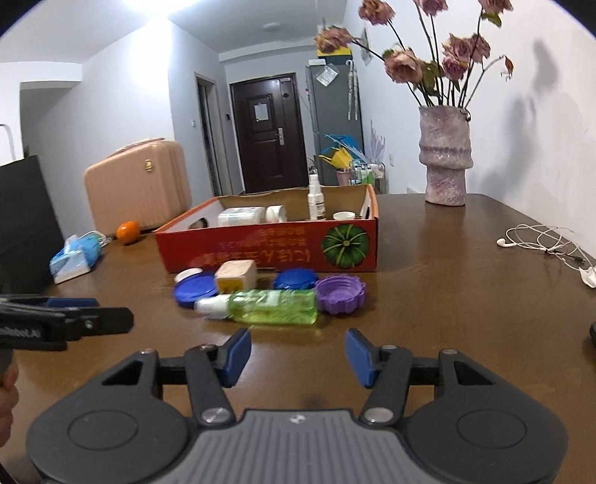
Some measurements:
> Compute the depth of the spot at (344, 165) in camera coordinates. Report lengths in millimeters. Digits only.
2549
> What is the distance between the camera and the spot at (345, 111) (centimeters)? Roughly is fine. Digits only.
269
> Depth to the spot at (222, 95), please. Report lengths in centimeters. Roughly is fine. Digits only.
382
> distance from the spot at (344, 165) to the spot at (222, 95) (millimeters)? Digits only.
2832
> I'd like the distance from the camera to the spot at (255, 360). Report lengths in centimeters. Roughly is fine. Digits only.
23
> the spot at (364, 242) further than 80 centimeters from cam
no
